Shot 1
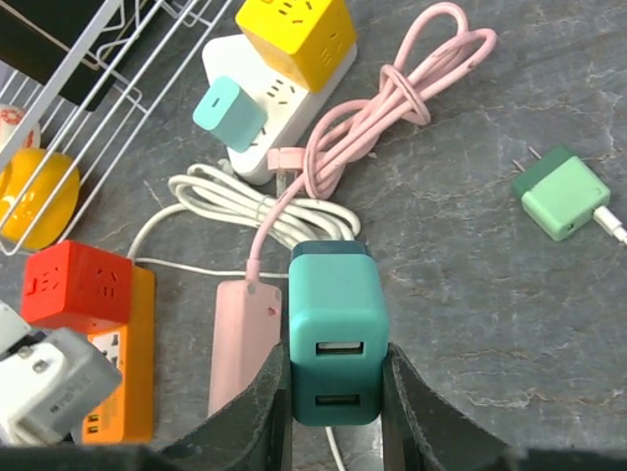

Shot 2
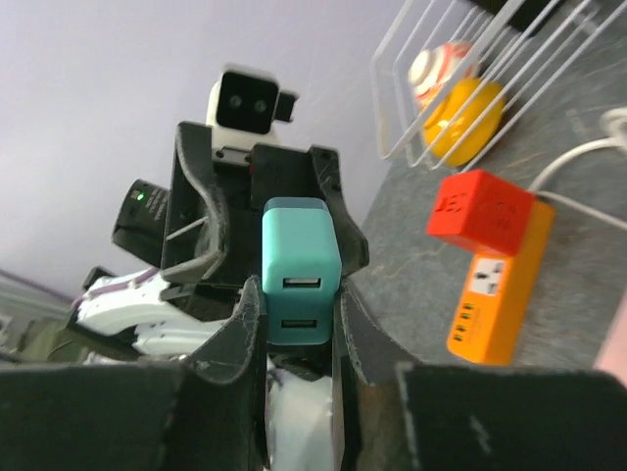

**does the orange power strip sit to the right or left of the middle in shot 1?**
Left

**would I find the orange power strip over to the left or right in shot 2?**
Right

